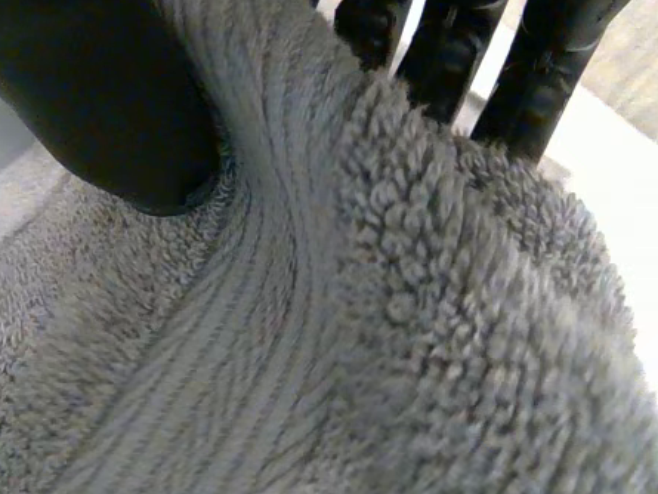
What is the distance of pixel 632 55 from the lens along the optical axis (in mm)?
645

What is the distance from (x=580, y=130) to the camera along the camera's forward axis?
1.675ft

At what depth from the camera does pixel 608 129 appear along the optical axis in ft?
1.890

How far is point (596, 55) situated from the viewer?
0.670 metres

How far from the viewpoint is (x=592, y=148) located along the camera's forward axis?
1.597 ft

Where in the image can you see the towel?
[392,373]
